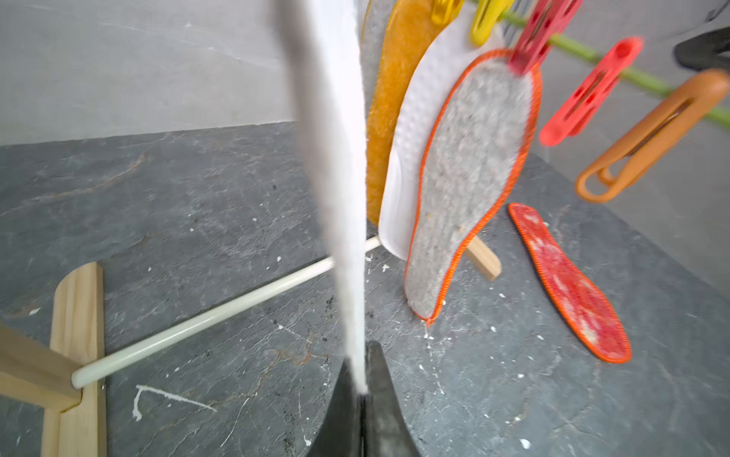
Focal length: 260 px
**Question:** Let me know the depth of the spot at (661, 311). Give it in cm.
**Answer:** 36.3

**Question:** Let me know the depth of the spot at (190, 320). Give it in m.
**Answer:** 0.230

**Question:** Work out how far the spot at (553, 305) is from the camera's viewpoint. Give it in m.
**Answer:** 0.338

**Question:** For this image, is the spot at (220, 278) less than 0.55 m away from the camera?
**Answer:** Yes.

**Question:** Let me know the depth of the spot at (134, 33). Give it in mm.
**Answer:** 353

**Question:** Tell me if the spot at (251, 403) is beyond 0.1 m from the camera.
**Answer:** Yes.

